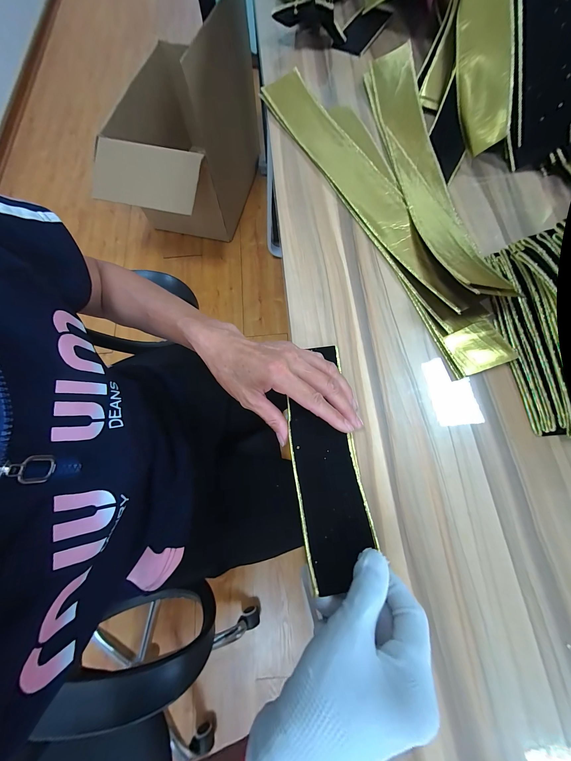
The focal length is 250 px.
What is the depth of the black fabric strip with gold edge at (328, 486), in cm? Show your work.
Endpoints: (291, 398), (325, 597)
Actual size ≈ 18.9 cm
Size in the image = √((325 − 291)² + (597 − 398)²) = 202 px
Distance from the camera = focal length × actual size ÷ size in the image = 250 × 18.9 ÷ 202 = 23.4 cm
